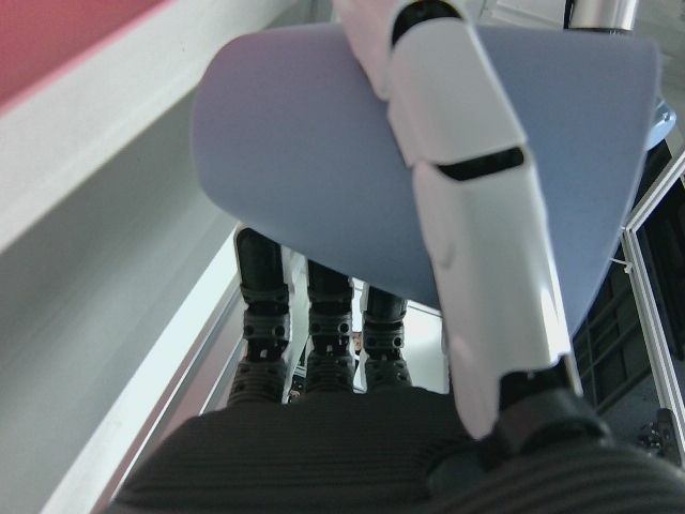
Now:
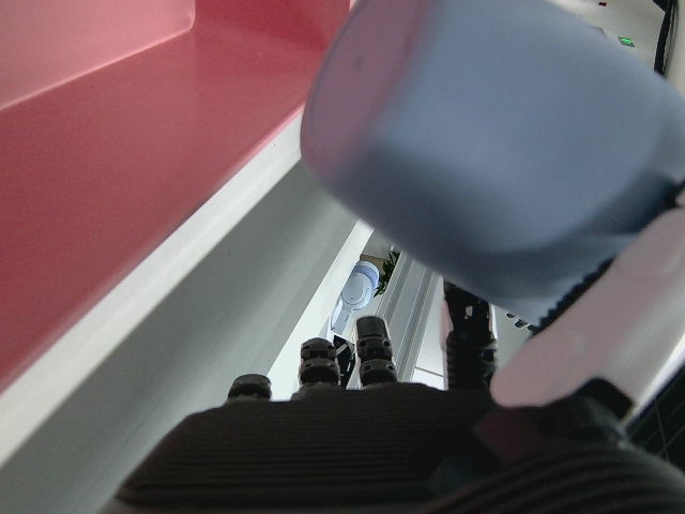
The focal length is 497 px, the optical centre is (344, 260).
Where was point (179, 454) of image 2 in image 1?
on the gripper
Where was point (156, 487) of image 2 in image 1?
on the gripper
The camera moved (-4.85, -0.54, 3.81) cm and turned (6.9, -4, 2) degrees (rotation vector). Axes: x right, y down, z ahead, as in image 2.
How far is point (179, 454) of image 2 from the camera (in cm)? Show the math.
In image 1: it moves with the camera, so can't triangulate
Estimated depth ≈ 7.9 cm
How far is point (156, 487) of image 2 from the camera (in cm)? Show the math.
In image 1: it moves with the camera, so can't triangulate
Estimated depth ≈ 7.2 cm
